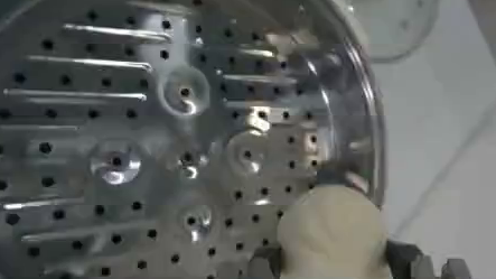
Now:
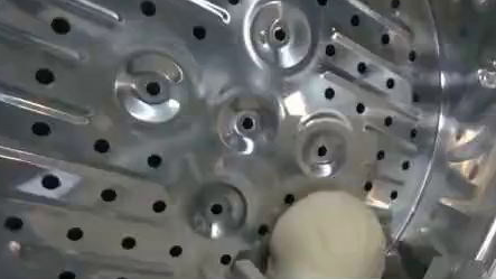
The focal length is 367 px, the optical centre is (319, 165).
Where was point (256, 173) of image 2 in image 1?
[207, 186]
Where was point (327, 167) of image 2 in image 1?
[256, 164]
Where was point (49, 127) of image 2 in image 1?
[63, 211]
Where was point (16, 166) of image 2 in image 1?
[52, 243]
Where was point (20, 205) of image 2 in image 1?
[65, 266]
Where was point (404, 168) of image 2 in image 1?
[313, 141]
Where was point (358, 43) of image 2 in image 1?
[240, 73]
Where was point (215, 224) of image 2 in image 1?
[194, 231]
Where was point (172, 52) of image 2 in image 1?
[119, 133]
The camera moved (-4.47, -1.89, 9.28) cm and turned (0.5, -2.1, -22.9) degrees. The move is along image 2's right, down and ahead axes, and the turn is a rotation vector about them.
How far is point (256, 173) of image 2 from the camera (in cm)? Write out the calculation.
Same point in image 1: (207, 186)
Lens distortion: small
Without the rotation = (207, 186) rotated by (-0.5, 2.1, 22.9) degrees = (221, 147)
Shift in x = 221 - 256 = -35 px
Pixels from centre = 221 - 319 = -98 px
Depth = (focal length * move right - pixels from centre * move ahead) / shift = (367 * (-4.47) - (-98) * 9.28) / (-35) = (-1640.49 - (-909.44)) / (-35) = -731.05 / (-35) = 20.9 cm
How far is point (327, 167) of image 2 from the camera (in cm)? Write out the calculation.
Same point in image 1: (256, 164)
Lens distortion: small
Without the rotation = (256, 164) rotated by (-0.5, 2.1, 22.9) degrees = (274, 145)
Shift in x = 274 - 327 = -53 px
Pixels from centre = 274 - 319 = -45 px
Depth = (focal length * move right - pixels from centre * move ahead) / shift = (367 * (-4.47) - (-45) * 9.28) / (-53) = (-1640.49 - (-417.6)) / (-53) = -1222.89 / (-53) = 23.1 cm
